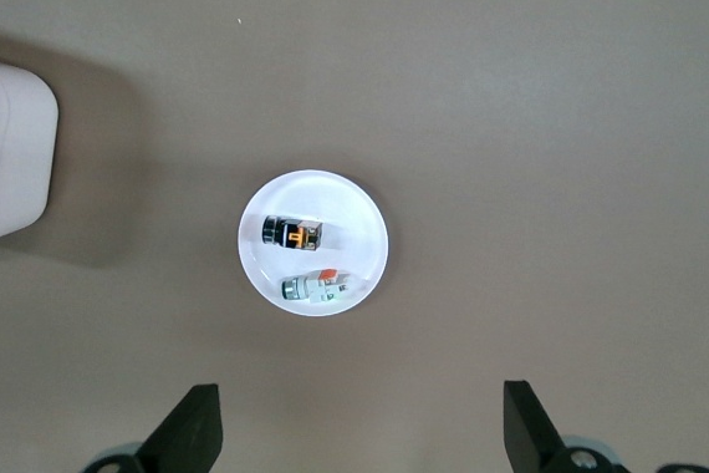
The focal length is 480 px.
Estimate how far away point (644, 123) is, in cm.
56.6
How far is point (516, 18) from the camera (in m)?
0.547
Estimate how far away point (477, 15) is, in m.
0.548
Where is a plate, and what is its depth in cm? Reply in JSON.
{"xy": [320, 196], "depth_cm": 58.2}
